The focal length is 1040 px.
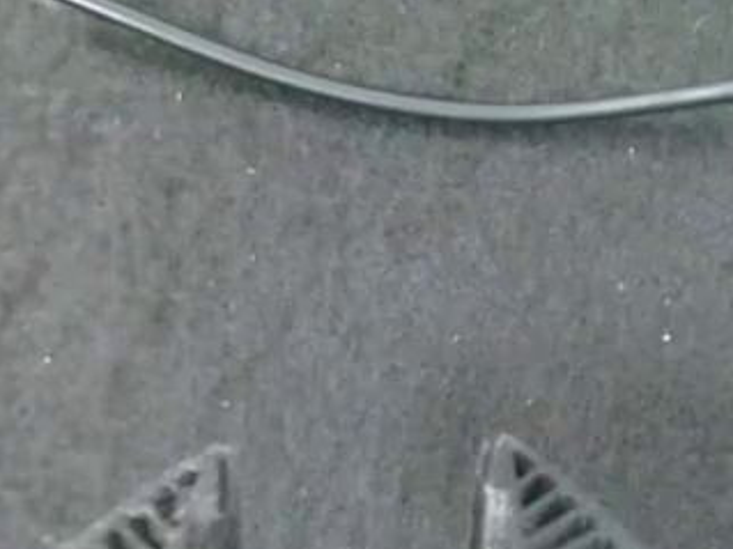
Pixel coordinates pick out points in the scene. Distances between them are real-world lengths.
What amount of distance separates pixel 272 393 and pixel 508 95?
60 mm

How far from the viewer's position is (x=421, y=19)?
17.2 cm

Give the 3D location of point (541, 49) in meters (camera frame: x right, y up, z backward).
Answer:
(0.028, 0.035, -0.169)

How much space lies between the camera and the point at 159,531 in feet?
0.362

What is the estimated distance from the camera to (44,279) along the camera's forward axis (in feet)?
0.551

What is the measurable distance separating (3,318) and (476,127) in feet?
0.268

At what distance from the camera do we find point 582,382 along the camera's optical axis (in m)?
0.157

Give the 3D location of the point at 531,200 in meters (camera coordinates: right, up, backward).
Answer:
(0.026, 0.011, -0.164)

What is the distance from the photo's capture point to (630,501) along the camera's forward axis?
15.3 centimetres

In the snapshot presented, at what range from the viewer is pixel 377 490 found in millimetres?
156

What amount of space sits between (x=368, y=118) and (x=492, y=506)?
2.92 inches

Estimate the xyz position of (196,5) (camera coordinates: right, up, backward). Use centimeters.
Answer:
(-2.8, 4.4, -17.6)

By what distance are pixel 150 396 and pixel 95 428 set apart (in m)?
0.010

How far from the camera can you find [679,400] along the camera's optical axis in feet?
0.510

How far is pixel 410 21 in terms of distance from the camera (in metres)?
0.172

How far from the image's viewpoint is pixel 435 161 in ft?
0.546

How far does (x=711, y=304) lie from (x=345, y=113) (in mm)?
64

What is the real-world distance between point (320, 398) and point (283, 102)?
0.160 ft
